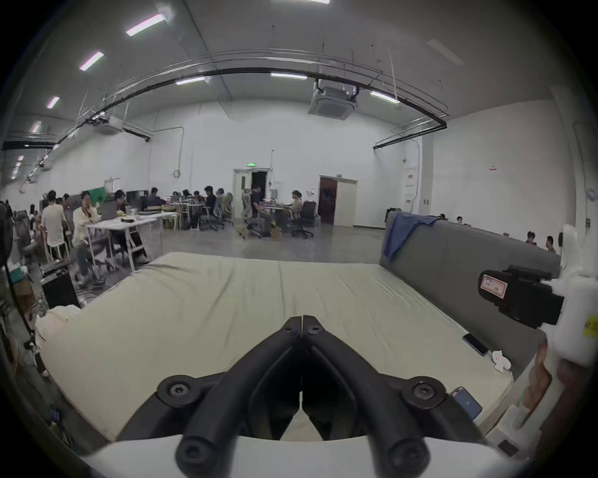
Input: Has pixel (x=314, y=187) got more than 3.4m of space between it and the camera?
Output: yes
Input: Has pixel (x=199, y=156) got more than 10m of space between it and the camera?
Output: no
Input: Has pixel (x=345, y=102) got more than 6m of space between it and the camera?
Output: no
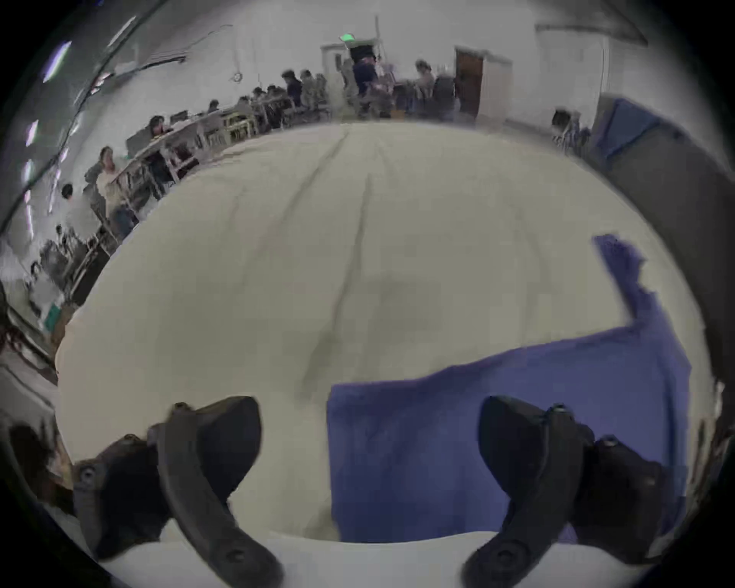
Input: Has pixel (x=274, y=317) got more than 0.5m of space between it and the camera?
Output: no
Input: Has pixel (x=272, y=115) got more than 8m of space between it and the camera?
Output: no
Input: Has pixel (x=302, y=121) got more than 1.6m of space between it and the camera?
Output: yes
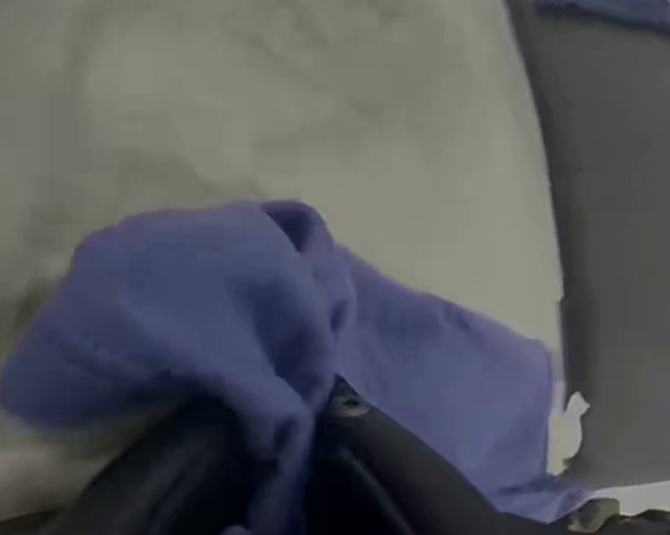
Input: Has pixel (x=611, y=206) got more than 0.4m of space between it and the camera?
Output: yes
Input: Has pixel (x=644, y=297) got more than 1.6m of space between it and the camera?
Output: no
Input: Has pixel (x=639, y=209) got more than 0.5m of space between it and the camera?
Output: yes
